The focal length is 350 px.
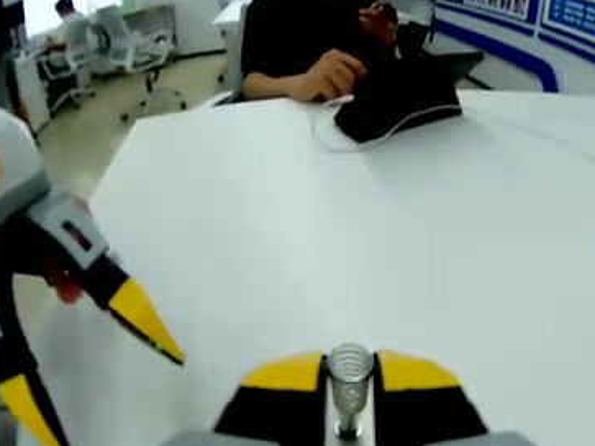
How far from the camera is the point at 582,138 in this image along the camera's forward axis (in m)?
0.46

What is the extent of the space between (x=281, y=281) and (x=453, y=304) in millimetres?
139

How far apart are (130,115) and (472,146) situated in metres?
3.07

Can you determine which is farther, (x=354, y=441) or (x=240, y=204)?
(x=240, y=204)

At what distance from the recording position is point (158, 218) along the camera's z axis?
13.84 inches

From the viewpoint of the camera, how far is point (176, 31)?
12.788 ft

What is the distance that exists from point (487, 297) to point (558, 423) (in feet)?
0.40

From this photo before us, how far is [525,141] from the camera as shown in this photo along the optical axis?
44.7cm

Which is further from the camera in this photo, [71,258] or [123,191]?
[123,191]

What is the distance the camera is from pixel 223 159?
1.438 feet

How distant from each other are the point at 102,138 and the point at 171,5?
236.1 cm

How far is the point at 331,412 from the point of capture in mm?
194

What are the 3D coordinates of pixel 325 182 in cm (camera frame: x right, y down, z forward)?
(3.1, -4.5, 38.5)

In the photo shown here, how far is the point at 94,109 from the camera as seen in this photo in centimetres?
311.3

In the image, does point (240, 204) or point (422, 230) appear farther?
point (240, 204)

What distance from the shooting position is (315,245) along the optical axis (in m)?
0.31

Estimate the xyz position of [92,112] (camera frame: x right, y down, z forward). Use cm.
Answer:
(-219.6, -107.3, 303.3)
